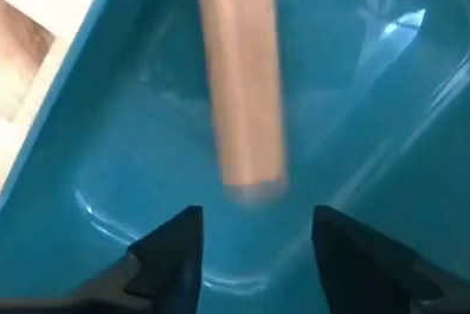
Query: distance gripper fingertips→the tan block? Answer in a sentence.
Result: Distance from the claw tips to the tan block is estimated at 5.1 centimetres.
